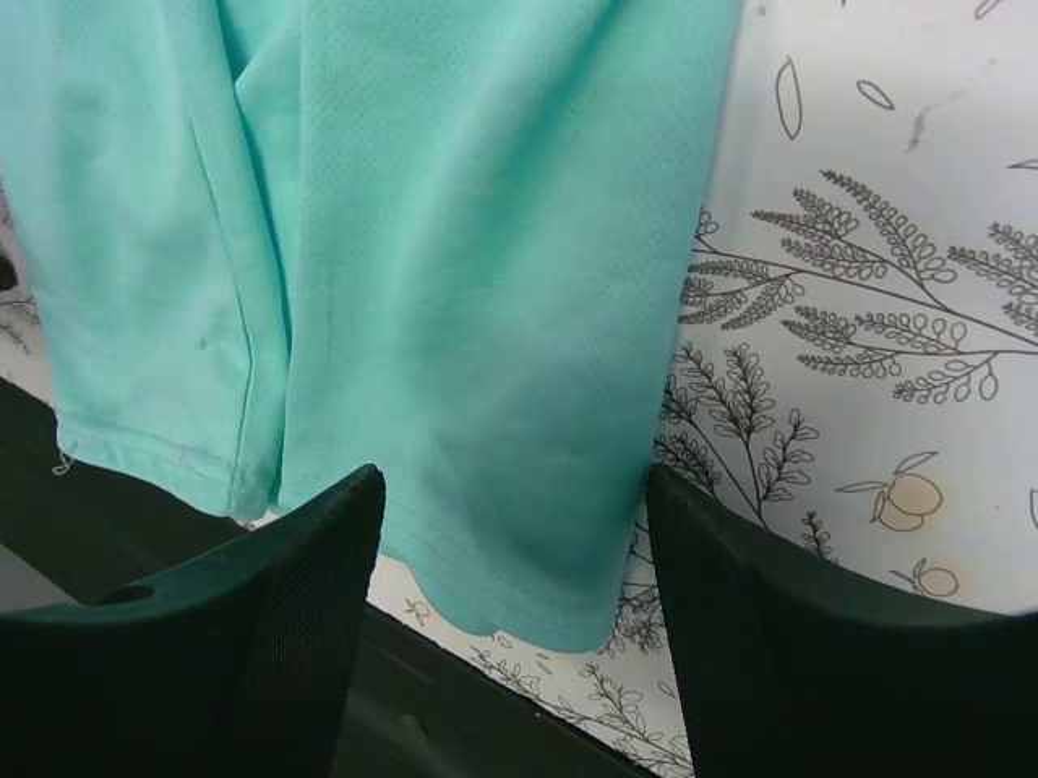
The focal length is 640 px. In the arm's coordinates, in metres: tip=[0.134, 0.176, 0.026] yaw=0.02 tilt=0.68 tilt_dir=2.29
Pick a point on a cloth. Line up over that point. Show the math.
Cloth: at (333, 235)
Spot straight below the gripper: (524, 468)
Gap right in the picture ~ -0.049 m
Gap up in the picture ~ 0.053 m
Picture right, in the arm's axes = (cos(yaw), sin(yaw)) = (cos(0.02), sin(0.02)) = (1.000, 0.020)
Picture up, in the arm's axes = (-sin(yaw), cos(yaw)) = (-0.020, 1.000)
Move = gap right * picture right + gap up * picture up = -0.049 * (1.000, 0.020) + 0.053 * (-0.020, 1.000) = (-0.050, 0.052) m
Target = tip + move = (0.134, 0.176) + (-0.050, 0.052) = (0.084, 0.228) m
Length of the move = sqrt((-0.050)**2 + 0.052**2) = 0.072 m
Lined up before moving (within 0.02 m)? 0.072 >= 0.02, so no
